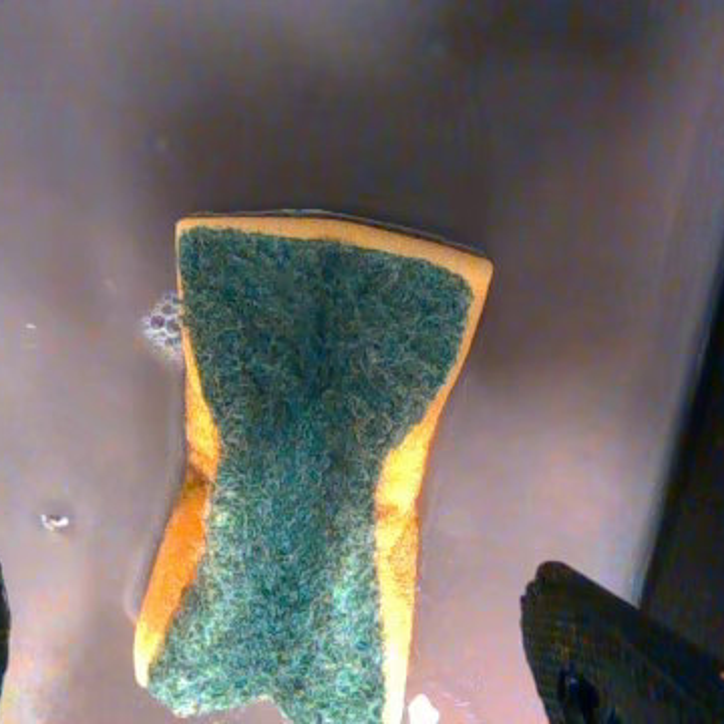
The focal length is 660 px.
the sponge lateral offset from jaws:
12 mm right
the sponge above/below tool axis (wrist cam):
34 mm up
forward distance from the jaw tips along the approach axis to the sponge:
29 mm
